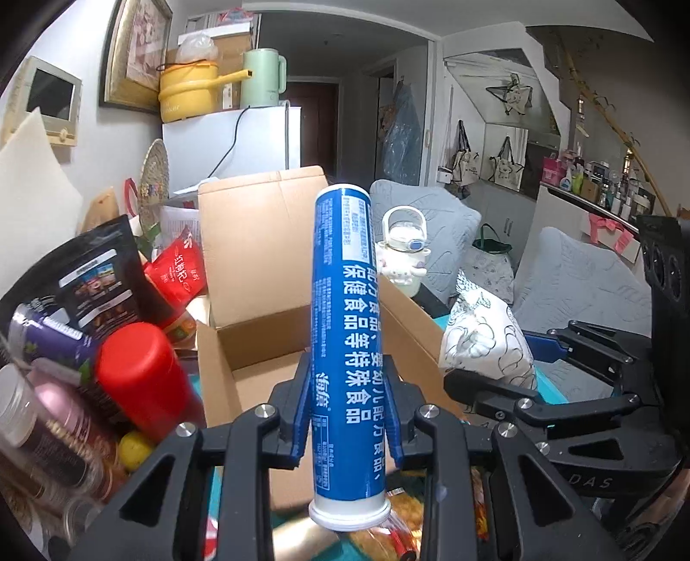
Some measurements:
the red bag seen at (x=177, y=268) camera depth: 411 mm.
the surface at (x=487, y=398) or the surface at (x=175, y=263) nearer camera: The surface at (x=487, y=398).
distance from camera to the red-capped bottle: 192 mm.
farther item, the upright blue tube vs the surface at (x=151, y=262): The surface at (x=151, y=262).
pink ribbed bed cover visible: No.
